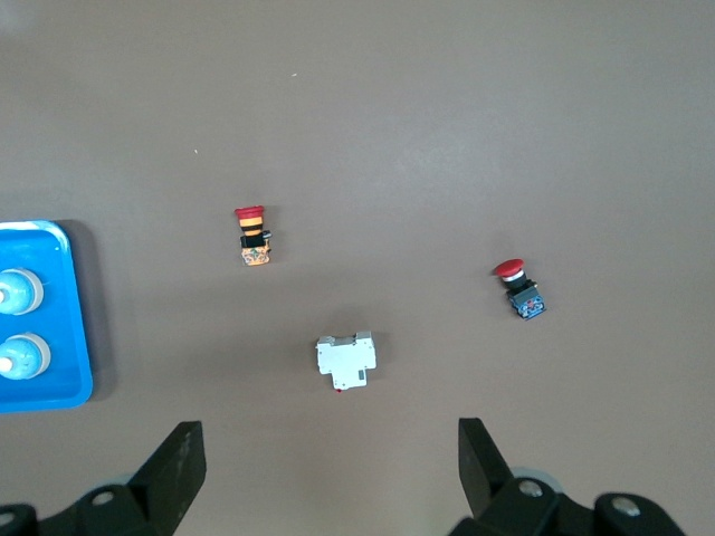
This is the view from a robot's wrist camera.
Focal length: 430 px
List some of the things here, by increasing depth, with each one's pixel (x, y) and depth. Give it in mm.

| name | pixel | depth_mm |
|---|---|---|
| orange black toy figure | [255, 242] | 571 |
| blue black toy figure | [523, 294] | 572 |
| light blue bottle | [21, 292] | 578 |
| white plastic part | [348, 360] | 583 |
| light blue bottle | [27, 355] | 588 |
| blue plastic tray | [41, 247] | 599 |

